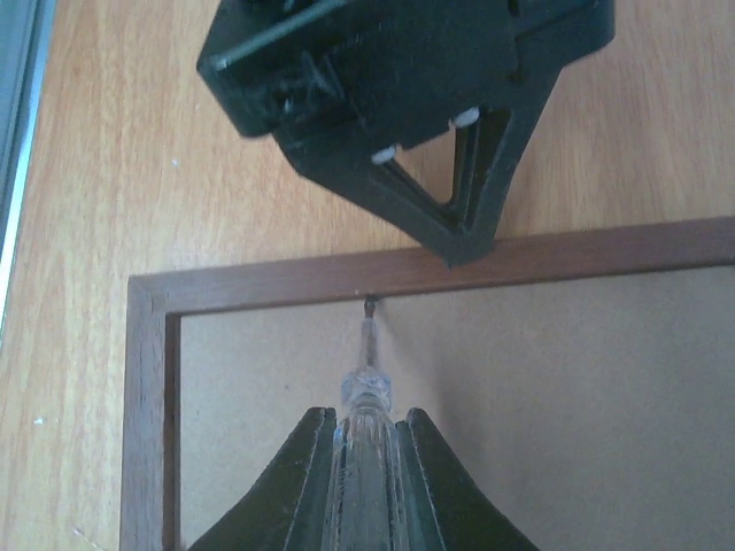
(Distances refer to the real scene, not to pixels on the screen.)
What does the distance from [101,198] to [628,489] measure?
229 mm

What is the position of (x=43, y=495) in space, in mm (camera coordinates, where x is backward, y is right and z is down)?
(-166, -119, 83)

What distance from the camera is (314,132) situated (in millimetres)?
92

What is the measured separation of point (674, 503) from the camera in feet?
0.48

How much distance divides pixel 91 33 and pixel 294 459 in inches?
9.08

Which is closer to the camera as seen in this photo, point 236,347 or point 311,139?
point 311,139

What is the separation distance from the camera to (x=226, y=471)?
0.16 meters

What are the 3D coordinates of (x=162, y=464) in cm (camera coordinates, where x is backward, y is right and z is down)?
(-16.2, -7.3, 7.0)

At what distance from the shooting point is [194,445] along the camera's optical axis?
6.40 inches

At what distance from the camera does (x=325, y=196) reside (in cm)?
18.4

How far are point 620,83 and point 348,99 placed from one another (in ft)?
0.55

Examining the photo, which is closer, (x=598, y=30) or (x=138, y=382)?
(x=598, y=30)

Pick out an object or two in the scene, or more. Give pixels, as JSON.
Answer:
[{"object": "clear-handled screwdriver", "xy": [365, 396]}]

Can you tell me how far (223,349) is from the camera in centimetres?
17.0

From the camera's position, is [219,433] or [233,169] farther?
[233,169]

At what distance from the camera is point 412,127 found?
0.08 m

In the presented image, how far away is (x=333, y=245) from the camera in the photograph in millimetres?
179
